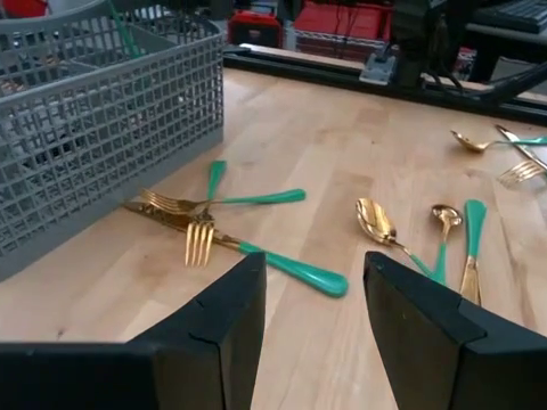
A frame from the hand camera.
Query: Nearer to camera: the spot at pixel (536, 214), or the spot at pixel (278, 312)?
Options: the spot at pixel (536, 214) | the spot at pixel (278, 312)
Result: the spot at pixel (278, 312)
Query: Nearer to camera: the spot at pixel (269, 58), or the spot at pixel (405, 182)?
Options: the spot at pixel (405, 182) | the spot at pixel (269, 58)
Result: the spot at pixel (405, 182)
Query: Nearer to camera: the spot at pixel (132, 186), or the spot at pixel (210, 166)?
Options: the spot at pixel (132, 186) | the spot at pixel (210, 166)
Result: the spot at pixel (132, 186)
Query: Is the gap between the camera and the spot at pixel (293, 205) smaller than 230 millimeters?
Options: No | Yes
Result: No
